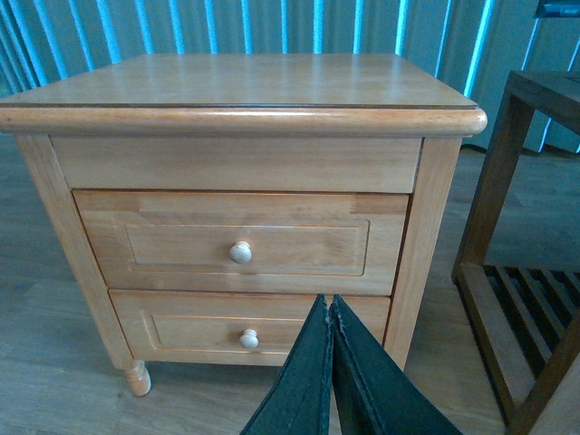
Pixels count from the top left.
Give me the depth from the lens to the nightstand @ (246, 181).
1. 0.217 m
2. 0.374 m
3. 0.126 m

2. 0.374 m

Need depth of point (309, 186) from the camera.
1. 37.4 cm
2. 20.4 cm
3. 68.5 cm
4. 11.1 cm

1. 37.4 cm

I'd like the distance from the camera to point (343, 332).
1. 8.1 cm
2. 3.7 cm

1. 8.1 cm

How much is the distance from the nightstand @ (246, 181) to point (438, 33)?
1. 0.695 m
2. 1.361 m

2. 1.361 m

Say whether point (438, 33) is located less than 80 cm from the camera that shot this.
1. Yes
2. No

2. No

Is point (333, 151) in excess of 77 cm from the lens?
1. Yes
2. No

2. No

